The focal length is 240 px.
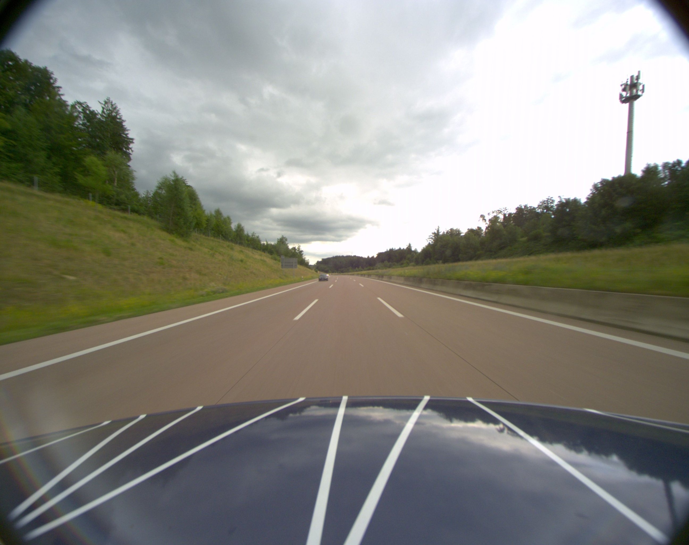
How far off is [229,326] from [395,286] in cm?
1881

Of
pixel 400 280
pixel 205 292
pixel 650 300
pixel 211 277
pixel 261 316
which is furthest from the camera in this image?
pixel 400 280

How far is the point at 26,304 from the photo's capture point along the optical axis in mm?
10202

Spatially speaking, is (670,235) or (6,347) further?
(670,235)

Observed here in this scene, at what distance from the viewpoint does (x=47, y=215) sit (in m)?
19.1

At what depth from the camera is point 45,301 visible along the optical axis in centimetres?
1093

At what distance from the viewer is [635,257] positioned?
94.1 ft

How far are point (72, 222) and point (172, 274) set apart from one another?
876 cm

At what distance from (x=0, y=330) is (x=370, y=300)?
13564 millimetres

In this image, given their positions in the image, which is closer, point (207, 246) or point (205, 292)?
point (205, 292)

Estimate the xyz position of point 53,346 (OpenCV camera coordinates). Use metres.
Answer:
(-7.53, 1.83, 6.22)

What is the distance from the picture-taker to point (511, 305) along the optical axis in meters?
9.42

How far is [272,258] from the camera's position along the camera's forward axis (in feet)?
256

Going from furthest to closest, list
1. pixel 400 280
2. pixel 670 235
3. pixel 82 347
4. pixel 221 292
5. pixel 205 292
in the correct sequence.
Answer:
pixel 670 235 > pixel 400 280 > pixel 221 292 > pixel 205 292 > pixel 82 347

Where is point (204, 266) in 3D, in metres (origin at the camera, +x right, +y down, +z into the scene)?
(-17.14, -1.02, 29.23)

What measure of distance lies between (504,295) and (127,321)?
50.0 feet

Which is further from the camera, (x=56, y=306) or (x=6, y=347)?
(x=56, y=306)

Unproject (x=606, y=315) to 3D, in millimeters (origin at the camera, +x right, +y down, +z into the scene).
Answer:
(6577, 1012, 6101)

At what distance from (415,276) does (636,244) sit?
4016cm

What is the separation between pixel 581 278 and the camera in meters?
8.17

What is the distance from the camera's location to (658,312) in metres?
5.08

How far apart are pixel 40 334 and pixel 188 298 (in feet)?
33.3

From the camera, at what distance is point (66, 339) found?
22.9 feet
